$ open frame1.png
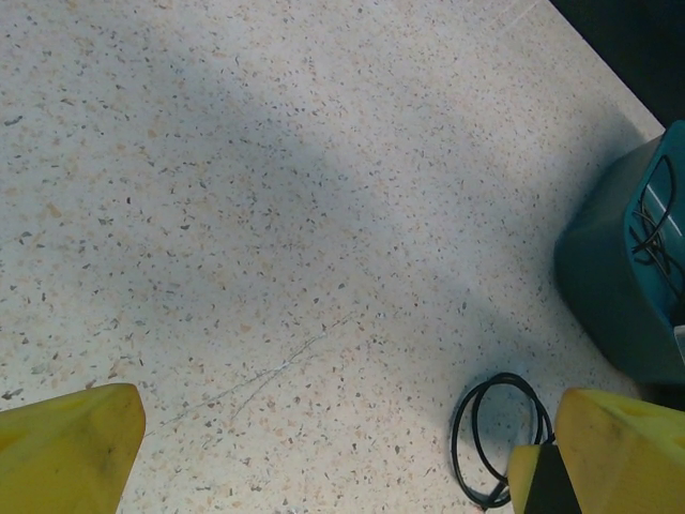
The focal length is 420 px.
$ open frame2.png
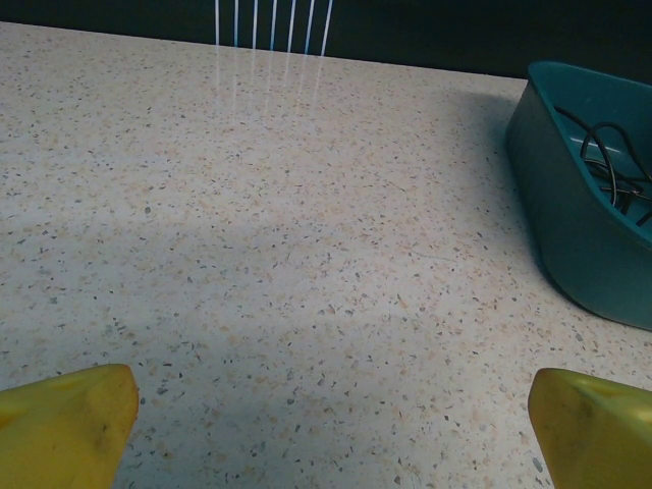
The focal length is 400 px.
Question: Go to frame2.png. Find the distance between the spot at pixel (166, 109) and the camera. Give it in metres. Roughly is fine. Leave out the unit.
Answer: 0.30

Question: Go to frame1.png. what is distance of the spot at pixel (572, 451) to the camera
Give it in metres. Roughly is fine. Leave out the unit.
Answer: 0.09

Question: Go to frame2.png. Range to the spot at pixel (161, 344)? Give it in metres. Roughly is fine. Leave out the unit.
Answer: 0.18

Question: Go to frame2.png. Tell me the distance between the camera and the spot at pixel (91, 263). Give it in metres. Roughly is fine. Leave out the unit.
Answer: 0.20

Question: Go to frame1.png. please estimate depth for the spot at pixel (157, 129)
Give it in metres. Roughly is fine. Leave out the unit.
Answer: 0.22

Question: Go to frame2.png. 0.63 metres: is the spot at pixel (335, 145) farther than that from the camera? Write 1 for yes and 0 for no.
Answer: 0

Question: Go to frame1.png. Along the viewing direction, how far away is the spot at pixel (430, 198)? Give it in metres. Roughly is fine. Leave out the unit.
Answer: 0.30

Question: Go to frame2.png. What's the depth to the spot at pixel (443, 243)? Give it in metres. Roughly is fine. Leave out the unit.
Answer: 0.25

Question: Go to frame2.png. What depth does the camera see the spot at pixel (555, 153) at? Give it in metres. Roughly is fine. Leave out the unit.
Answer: 0.25

